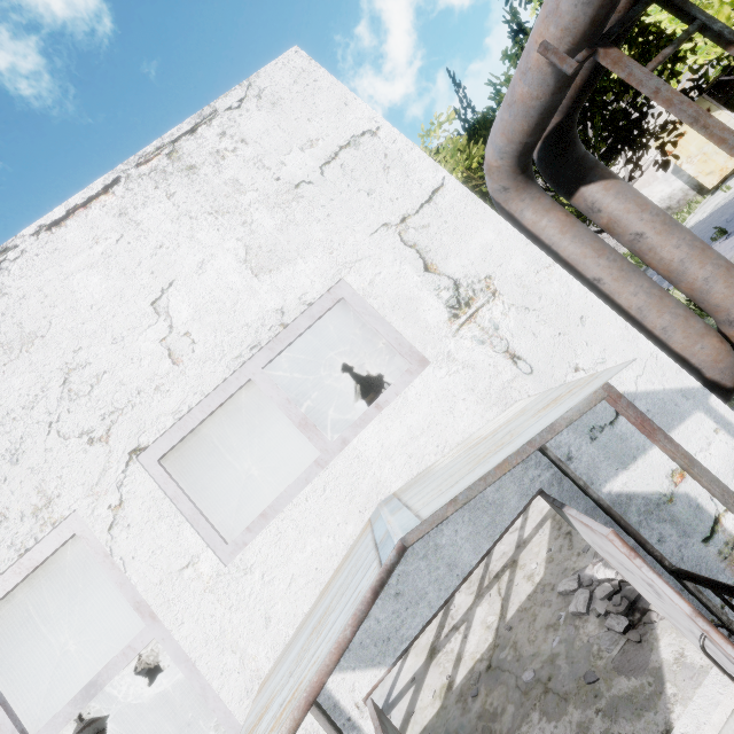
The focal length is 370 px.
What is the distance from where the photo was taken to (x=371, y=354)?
42.6 ft

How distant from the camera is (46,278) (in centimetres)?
387

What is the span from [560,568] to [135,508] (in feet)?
20.7

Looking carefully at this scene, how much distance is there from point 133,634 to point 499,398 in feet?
78.9

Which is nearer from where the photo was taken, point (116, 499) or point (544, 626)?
point (116, 499)

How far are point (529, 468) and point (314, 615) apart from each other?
7.53ft

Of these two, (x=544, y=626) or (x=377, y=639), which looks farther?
(x=544, y=626)

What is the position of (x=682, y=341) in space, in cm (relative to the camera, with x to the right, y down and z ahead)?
(385, -31, 448)

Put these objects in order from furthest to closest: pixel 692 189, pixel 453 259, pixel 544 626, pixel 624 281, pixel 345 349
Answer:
1. pixel 692 189
2. pixel 345 349
3. pixel 544 626
4. pixel 624 281
5. pixel 453 259

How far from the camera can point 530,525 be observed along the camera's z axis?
787 centimetres

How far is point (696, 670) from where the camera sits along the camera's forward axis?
3.43 metres

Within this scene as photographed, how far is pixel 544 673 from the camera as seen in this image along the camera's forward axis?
4.73 metres

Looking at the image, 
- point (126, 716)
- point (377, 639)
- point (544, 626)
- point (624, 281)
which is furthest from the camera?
point (126, 716)

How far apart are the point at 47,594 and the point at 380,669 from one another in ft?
38.1

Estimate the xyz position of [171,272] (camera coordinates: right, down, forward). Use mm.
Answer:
(-2096, -1014, 3934)

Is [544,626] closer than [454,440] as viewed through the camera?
No

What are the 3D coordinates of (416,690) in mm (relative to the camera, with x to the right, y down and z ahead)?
(886, 5752, 6516)

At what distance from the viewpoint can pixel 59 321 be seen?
376 cm

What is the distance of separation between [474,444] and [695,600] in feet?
8.48

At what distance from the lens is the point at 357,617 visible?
1.83 m

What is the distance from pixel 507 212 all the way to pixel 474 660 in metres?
6.93

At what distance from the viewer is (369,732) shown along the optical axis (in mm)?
3002

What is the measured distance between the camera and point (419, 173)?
4336 millimetres
